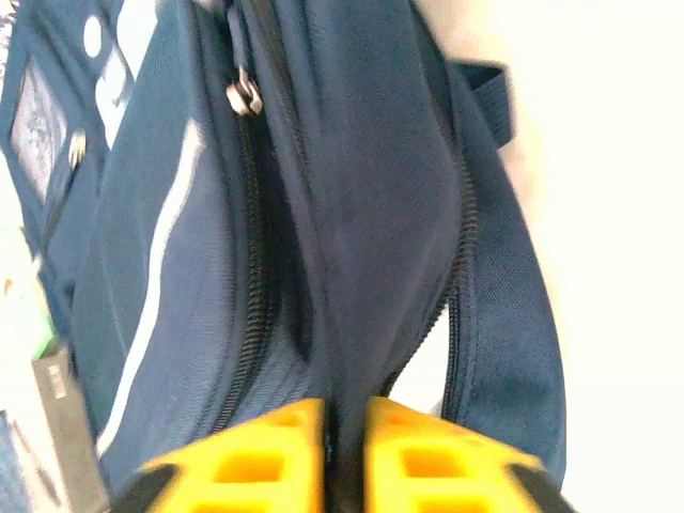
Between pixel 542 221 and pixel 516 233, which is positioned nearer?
pixel 516 233

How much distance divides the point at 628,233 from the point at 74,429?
44.5cm

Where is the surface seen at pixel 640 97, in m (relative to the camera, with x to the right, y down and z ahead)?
(0.104, -0.057, 0.145)

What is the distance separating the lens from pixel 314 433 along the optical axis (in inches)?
2.92

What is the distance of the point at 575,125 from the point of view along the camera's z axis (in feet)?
0.51

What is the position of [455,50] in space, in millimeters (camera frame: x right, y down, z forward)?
(49, -90, 179)

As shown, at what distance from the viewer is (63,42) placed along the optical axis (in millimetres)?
263

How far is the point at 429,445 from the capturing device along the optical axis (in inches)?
2.76

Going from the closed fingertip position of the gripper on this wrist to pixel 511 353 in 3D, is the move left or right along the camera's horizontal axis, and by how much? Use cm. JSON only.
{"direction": "right", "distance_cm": 5.7}

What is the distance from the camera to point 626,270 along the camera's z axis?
0.15 m

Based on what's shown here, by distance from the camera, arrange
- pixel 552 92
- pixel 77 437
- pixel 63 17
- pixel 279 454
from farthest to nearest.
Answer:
pixel 77 437 → pixel 63 17 → pixel 552 92 → pixel 279 454

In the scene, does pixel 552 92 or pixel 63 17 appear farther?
pixel 63 17

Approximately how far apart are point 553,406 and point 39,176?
0.38 meters

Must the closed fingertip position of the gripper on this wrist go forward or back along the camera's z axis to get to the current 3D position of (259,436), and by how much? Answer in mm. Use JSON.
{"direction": "back", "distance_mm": 21}

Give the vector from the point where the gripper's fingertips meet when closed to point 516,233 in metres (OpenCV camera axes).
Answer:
(0.058, -0.045, 0.047)

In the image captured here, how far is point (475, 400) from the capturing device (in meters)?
0.14

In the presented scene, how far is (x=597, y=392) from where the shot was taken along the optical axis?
0.517 ft

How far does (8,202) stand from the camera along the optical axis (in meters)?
0.46

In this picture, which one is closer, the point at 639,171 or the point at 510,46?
the point at 639,171

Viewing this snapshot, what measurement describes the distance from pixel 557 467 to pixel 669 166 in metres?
0.11

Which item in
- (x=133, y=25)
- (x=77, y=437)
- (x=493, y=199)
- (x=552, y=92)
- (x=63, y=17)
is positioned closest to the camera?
(x=493, y=199)

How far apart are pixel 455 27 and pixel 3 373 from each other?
1.984 feet

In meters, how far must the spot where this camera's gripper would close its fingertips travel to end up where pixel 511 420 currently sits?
0.08

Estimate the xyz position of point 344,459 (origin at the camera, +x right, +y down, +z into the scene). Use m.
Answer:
(0.000, 0.037, 0.078)

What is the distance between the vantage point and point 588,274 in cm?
15.7

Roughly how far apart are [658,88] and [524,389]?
11.3 cm

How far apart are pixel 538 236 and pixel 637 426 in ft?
0.26
